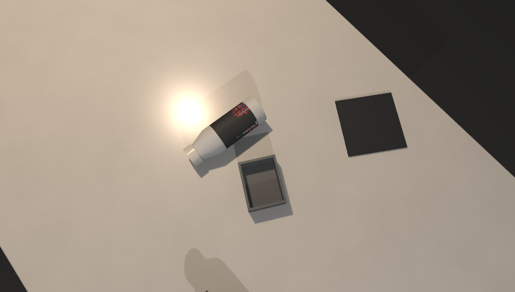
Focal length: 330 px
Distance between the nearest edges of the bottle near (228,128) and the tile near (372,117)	11 cm
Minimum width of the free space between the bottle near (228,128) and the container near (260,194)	3 cm
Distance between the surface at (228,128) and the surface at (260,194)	11 cm
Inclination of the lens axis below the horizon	74 degrees
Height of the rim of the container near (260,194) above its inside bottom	2 cm
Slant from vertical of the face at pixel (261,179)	90 degrees
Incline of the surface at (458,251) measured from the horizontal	0 degrees
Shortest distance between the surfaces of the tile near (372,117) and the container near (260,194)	11 cm
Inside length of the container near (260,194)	6 cm
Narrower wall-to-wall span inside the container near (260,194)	5 cm
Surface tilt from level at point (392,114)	0 degrees
